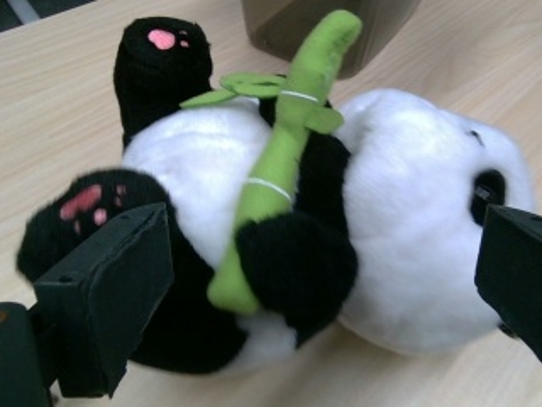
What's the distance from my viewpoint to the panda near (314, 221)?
13 centimeters

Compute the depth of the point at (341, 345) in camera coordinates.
21 centimeters

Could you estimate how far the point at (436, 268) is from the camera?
14 centimeters

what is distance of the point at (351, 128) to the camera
17 centimeters

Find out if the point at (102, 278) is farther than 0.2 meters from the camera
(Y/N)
N

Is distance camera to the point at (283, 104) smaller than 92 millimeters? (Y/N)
N

